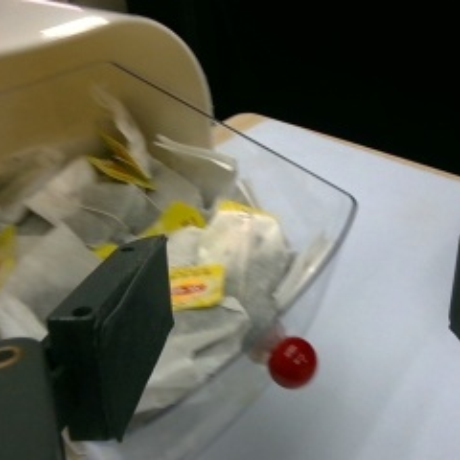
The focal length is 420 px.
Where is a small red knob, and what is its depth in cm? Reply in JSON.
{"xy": [294, 361], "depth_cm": 13.4}
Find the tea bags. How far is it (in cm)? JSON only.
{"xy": [230, 255], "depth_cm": 16.6}
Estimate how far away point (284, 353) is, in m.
0.14
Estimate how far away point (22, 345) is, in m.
0.07
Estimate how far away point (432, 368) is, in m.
0.27
